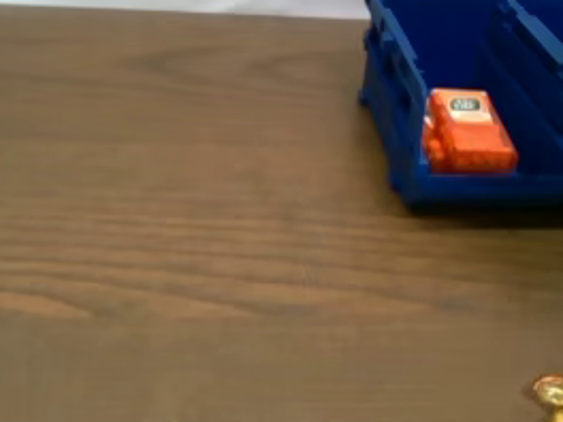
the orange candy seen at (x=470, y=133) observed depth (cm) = 39.1
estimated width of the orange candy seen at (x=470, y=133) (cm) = 4.0
